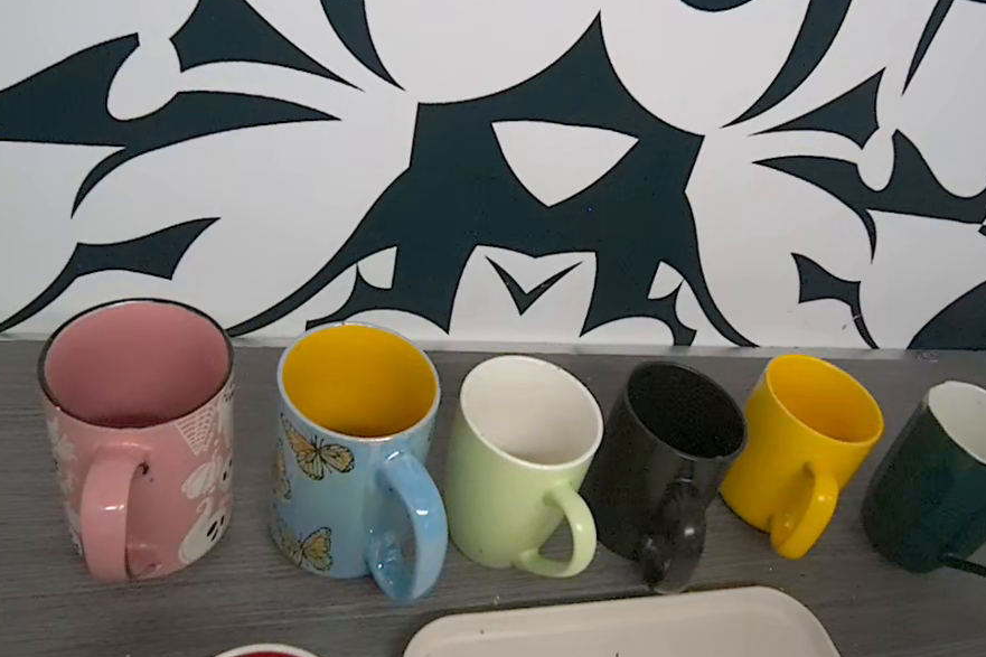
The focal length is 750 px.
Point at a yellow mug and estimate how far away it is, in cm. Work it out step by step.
Position in the image: (832, 403)
Edges: (751, 524), (841, 370)
Span in the image = sqrt((841 - 751)^2 + (524 - 370)^2) = 178 px
Physical span: about 11.9 cm
Depth = focal length * physical span / span in the image = 750 * 11.9 / 178 = 50.1 cm
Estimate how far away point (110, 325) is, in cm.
38.3
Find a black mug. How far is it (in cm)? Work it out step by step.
Position in the image: (653, 509)
Edges: (626, 558), (698, 372)
Span in the image = sqrt((698 - 626)^2 + (558 - 372)^2) = 199 px
Physical span: about 12.3 cm
Depth = focal length * physical span / span in the image = 750 * 12.3 / 199 = 46.4 cm
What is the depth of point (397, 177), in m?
0.55
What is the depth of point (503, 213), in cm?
59.2
